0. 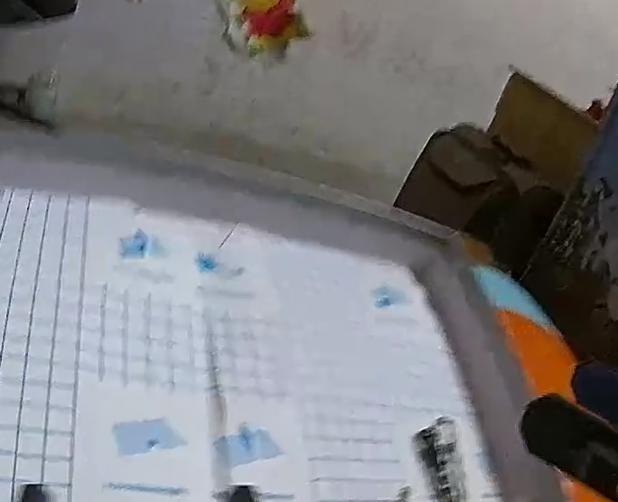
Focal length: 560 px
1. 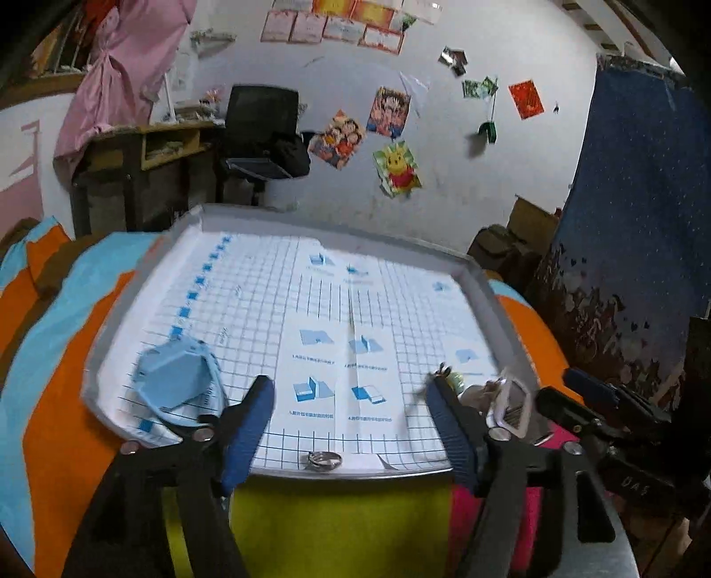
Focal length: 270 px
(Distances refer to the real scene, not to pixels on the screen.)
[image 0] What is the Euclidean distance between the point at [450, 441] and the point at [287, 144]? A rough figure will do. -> Roughly 2.1 meters.
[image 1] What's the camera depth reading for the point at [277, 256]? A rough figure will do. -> Roughly 0.3 meters.
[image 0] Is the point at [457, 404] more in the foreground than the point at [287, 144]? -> Yes.
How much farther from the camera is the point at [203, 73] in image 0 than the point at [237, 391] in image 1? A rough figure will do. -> 1.8 meters.
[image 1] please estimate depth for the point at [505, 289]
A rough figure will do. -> Roughly 0.4 meters.
